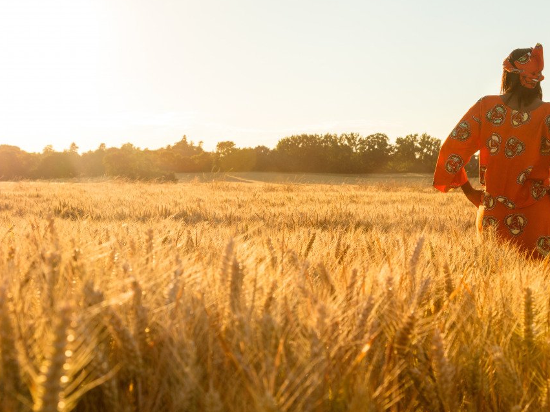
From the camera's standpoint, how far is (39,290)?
1125 mm

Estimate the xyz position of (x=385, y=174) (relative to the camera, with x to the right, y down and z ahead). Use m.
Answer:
(9.46, -2.67, 42.76)

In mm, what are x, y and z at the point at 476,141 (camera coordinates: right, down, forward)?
(1463, -466, 3609)

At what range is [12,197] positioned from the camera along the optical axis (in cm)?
867

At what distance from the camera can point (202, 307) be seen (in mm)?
1044

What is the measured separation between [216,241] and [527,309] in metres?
1.54

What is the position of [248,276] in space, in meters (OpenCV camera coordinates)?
(-0.07, 0.18, 1.25)

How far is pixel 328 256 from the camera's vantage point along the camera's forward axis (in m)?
2.13

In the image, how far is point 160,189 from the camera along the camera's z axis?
13.0 meters

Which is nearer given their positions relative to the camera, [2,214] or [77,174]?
[2,214]

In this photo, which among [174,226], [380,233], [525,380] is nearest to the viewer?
[525,380]

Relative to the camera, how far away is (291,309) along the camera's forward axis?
1138mm

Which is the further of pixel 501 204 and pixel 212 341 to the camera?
pixel 501 204

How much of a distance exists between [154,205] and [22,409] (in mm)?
5886

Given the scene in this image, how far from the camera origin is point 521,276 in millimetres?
1602

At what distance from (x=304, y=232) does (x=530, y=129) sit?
168cm

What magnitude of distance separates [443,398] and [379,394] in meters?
0.14

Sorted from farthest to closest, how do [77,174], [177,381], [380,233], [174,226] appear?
1. [77,174]
2. [380,233]
3. [174,226]
4. [177,381]

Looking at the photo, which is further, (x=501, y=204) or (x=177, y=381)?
(x=501, y=204)

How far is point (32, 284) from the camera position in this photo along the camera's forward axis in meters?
1.12

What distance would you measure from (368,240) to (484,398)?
1696 millimetres

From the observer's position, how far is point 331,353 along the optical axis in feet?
3.03

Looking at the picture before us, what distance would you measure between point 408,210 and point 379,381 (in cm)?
597
